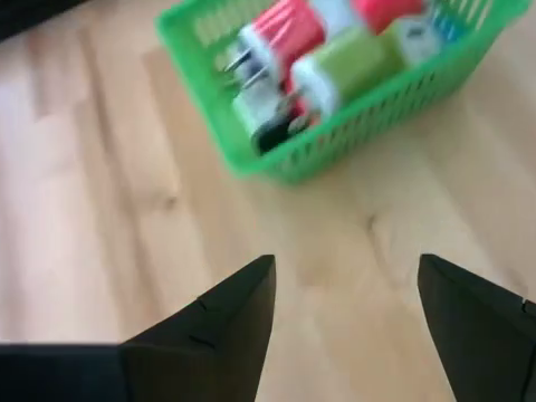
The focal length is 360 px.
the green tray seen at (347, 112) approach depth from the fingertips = 0.05 metres
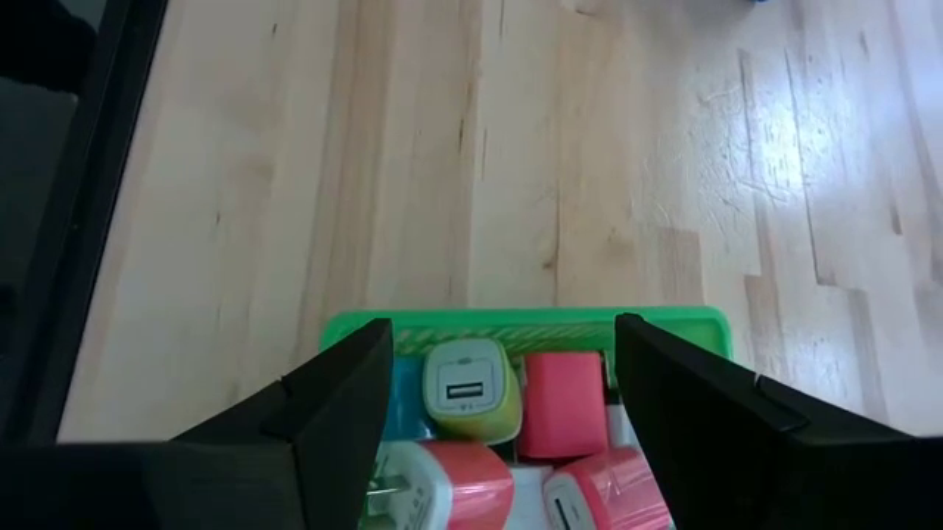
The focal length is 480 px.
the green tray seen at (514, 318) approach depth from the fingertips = 0.05 metres
